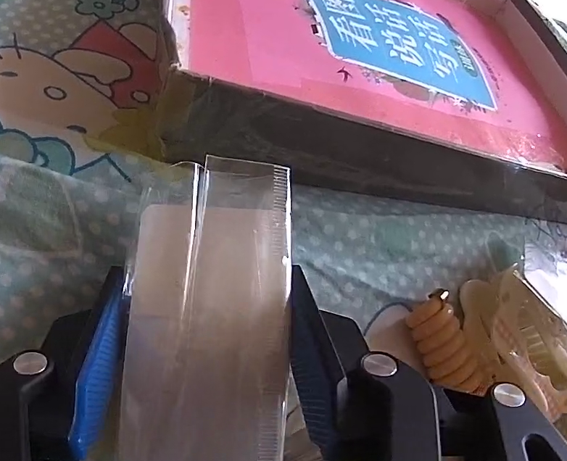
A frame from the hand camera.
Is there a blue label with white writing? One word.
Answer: Yes
is the point at column 275, row 16 nearer to camera compared to point column 80, row 68
Reply YES or NO.
Answer: NO
Measure the straight-line distance from the point at column 275, row 16 to point column 85, row 136. (Unit: centimetres) Number only.
Answer: 12
How far off is the point at column 348, row 161 from point column 477, row 59, in centimetres? Number only.
Answer: 19
Distance of the point at column 348, row 161 from the lens, in centimetres? Number only.
Answer: 14
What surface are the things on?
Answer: They are on a green-grey cloth with white dots and cartoon pictures.
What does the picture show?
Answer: A gripper's black jaws are around a clear plastic package with pale contents, near a pink box with a blue label and some beige plastic items on a patterned cloth.
